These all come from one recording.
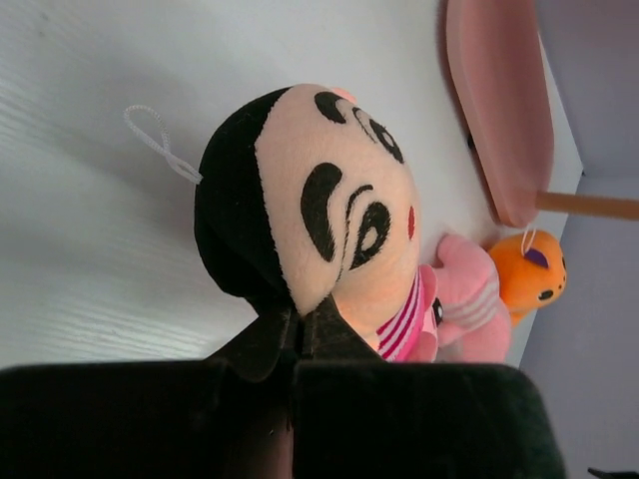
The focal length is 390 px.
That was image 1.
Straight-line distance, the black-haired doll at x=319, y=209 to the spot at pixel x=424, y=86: 13.1 in.
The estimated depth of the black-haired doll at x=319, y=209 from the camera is 4.7 in.
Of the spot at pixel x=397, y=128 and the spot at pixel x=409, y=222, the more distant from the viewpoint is the spot at pixel x=397, y=128.
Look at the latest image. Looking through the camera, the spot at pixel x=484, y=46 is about 16.2 in away.
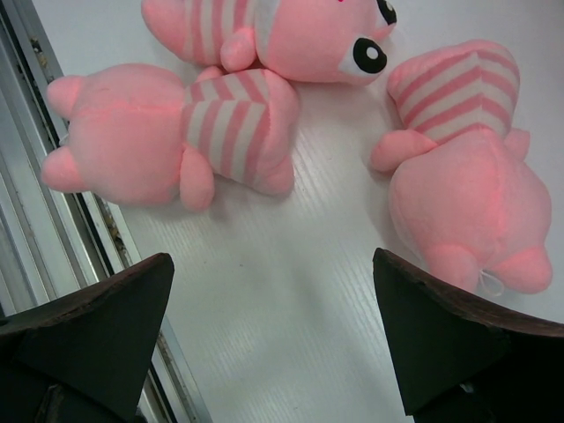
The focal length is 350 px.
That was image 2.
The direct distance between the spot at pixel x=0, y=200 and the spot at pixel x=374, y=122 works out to 14.0 in.
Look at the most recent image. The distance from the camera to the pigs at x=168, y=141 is 9.9 in.
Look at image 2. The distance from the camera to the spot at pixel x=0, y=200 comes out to 12.7 in.
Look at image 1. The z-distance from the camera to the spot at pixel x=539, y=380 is 31.8 in.
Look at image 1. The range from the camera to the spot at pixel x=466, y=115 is 17.3 in.
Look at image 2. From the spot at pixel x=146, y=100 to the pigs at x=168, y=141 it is 1.3 in.
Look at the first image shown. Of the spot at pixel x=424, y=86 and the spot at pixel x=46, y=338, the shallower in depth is the spot at pixel x=46, y=338.
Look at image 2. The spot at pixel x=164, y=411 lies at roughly 11.7 in from the camera.
